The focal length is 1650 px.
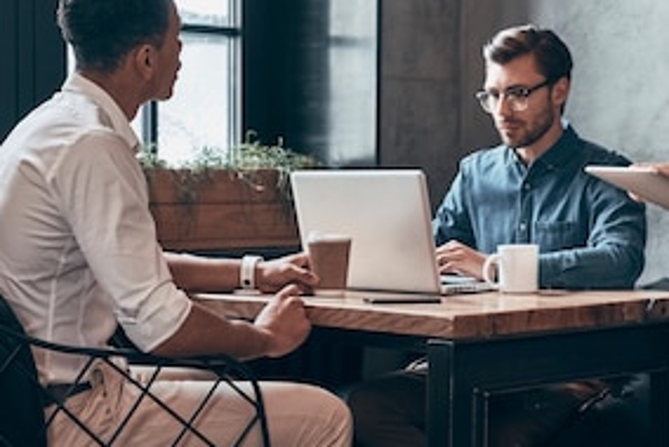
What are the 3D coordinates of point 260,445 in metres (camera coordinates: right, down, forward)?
(-0.13, 0.38, 2.79)

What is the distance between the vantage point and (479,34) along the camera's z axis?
4750 millimetres

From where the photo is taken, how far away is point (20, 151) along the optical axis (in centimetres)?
269

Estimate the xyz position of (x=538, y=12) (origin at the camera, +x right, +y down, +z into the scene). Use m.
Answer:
(0.57, -0.59, 4.62)

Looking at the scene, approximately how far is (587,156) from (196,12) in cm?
140

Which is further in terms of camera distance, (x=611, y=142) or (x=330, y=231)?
(x=611, y=142)

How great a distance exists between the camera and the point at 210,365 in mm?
2728

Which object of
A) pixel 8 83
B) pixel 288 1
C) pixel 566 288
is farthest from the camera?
pixel 288 1

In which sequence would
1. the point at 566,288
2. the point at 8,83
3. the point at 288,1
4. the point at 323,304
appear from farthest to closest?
1. the point at 288,1
2. the point at 8,83
3. the point at 566,288
4. the point at 323,304

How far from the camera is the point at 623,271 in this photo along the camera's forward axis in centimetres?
346

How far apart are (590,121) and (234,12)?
105 cm

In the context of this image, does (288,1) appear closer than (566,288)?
No

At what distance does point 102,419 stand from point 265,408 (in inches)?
10.8

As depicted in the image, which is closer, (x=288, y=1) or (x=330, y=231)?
(x=330, y=231)

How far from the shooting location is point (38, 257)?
2.68 meters

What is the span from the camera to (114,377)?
275cm

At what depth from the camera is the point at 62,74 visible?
13.6ft

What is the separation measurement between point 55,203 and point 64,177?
52 millimetres

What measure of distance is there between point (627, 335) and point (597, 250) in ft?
1.37

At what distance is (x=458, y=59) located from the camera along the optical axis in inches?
188

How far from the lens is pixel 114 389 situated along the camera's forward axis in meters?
2.73

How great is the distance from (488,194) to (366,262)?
70 cm

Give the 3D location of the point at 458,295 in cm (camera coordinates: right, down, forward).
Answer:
(23, 14, 310)
